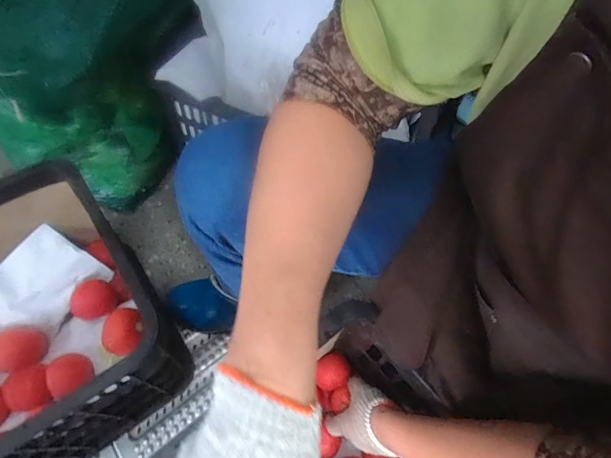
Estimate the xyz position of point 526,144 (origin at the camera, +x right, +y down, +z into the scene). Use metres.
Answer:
(0.131, -0.051, 0.225)

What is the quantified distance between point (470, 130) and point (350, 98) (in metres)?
0.097

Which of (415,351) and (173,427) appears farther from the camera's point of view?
(173,427)

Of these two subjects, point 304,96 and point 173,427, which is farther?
point 173,427

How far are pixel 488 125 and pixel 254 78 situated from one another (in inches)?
27.27

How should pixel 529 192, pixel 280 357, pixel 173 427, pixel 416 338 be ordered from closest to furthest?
pixel 280 357 < pixel 529 192 < pixel 416 338 < pixel 173 427

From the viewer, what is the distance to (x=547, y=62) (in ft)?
0.613

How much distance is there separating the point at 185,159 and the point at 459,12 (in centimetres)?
22.0

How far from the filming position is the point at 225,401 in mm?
191

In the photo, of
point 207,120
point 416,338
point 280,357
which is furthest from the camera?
point 207,120

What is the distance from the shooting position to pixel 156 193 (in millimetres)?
932

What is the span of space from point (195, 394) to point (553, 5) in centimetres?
73.1

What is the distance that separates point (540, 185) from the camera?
0.224 metres

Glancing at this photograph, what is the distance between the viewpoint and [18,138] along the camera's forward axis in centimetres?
84.4

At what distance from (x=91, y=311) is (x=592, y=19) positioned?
0.726m

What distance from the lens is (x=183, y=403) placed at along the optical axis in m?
0.677

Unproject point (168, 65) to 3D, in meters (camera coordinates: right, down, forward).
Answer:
(-0.278, -0.331, 0.707)

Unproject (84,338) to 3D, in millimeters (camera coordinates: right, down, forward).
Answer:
(-398, 195, 639)

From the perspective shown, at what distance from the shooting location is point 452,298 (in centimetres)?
38.0

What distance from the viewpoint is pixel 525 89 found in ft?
0.677

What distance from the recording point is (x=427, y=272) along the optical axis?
14.92 inches

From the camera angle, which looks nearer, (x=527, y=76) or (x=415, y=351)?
(x=527, y=76)

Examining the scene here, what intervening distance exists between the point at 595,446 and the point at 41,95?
41.54 inches
